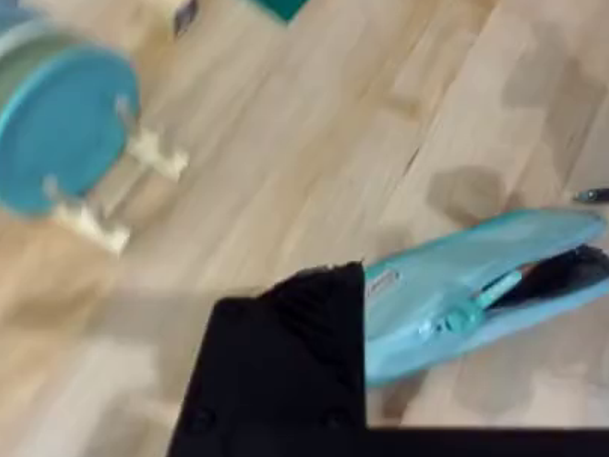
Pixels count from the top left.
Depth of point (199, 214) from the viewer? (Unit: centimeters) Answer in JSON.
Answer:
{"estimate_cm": 41.3}
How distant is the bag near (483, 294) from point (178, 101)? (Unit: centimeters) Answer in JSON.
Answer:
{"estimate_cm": 26.7}
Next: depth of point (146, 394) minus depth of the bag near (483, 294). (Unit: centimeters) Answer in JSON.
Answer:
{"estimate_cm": 5.4}
